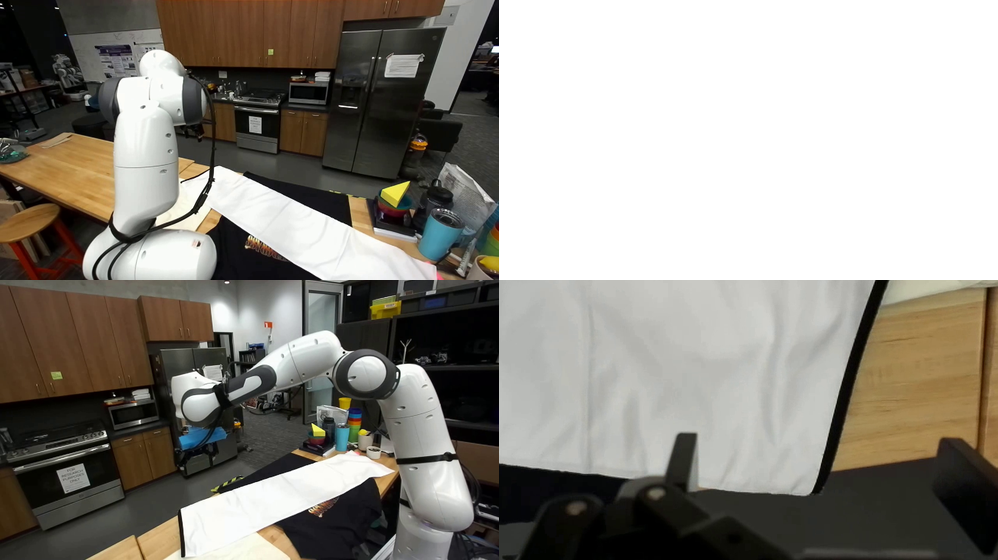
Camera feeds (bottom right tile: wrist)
the light wooden table @ 917,382 - width: 13.3 cm
